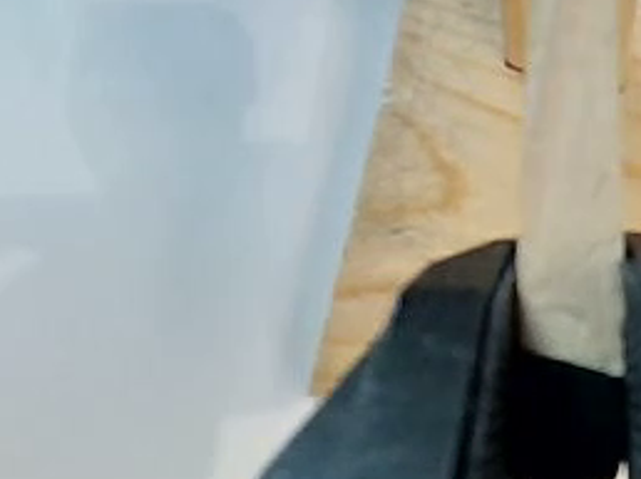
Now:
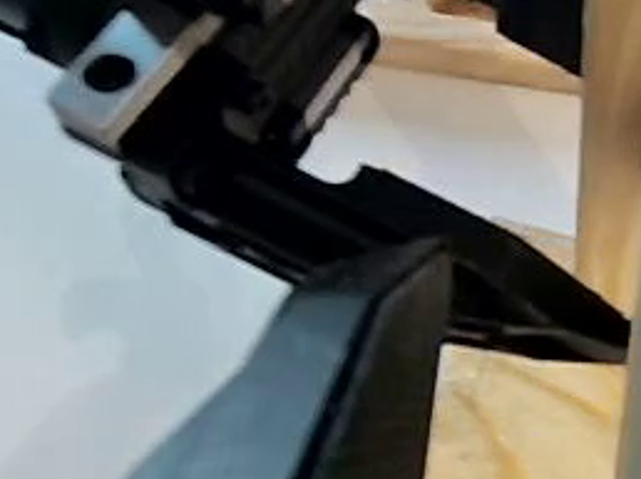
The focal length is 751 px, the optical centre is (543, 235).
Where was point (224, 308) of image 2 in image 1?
[173, 141]
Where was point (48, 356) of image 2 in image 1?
out of view
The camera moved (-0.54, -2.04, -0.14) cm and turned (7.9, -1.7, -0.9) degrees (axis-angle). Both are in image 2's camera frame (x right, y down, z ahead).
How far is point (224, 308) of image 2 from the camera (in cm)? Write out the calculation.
Match in image 1: (173, 141)
Lens distortion: small
Without the rotation = (173, 141) rotated by (-7.9, 1.7, 0.9) degrees = (204, 240)
Shift in y = 240 - 308 = -68 px
Pixels from centre = 240 - 235 = 5 px
Depth = (focal length * move down - pixels from centre * move ahead) / shift = (751 * (-2.04) - 5 * (-0.14)) / (-68) = (-1532.04 - (-0.7)) / (-68) = -1531.34 / (-68) = 22.5 cm
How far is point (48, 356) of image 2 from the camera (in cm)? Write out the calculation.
Match in image 1: out of view, so can't triangulate
Depth by eye ≈ 21.4 cm
